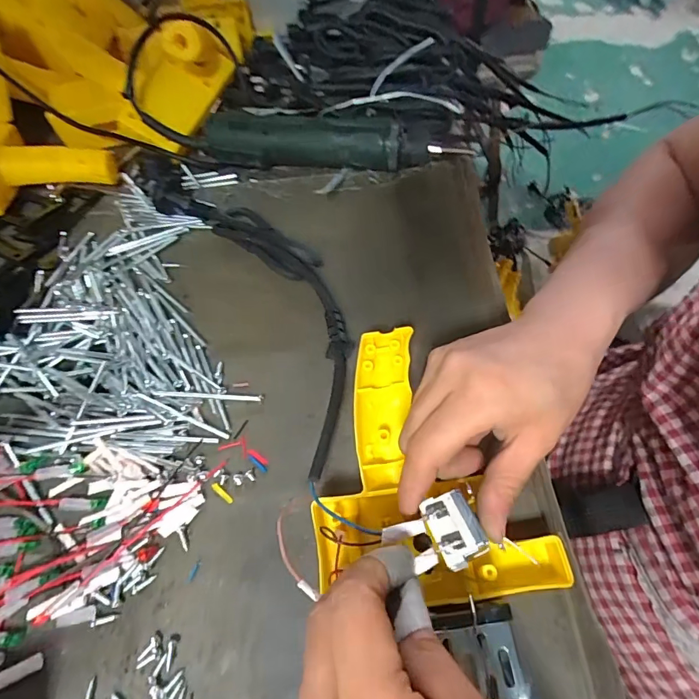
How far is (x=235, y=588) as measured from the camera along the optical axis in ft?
0.775

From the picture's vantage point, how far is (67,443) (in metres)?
0.277

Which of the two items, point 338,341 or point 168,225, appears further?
point 168,225

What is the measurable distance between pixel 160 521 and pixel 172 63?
0.416m

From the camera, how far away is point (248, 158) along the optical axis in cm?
39.7

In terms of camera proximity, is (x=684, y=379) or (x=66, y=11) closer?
(x=684, y=379)

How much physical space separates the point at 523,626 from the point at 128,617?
0.701ft

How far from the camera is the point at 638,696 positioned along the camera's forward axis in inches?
10.41

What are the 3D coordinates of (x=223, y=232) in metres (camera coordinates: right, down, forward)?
(-0.105, -0.097, 0.349)

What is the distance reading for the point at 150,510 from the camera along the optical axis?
258 mm

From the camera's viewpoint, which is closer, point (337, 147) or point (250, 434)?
point (250, 434)

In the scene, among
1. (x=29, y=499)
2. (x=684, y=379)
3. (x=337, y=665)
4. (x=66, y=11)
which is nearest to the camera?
(x=337, y=665)

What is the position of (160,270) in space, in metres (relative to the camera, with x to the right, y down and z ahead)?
(-0.160, -0.067, 0.356)

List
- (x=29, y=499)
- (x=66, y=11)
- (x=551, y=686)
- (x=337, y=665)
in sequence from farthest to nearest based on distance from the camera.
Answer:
(x=66, y=11), (x=29, y=499), (x=551, y=686), (x=337, y=665)

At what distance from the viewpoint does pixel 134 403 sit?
0.287 metres

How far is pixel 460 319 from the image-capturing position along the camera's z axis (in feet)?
1.022

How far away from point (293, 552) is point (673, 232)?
306 mm

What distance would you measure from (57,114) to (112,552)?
41.0cm

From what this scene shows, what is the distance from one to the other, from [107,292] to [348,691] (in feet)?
1.074

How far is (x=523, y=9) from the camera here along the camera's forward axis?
0.967m

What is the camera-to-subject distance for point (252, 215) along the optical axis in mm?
372

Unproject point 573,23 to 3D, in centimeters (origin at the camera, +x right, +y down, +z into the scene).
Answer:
(96.8, -141.3, 181.8)

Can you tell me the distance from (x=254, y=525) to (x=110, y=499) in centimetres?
9.3
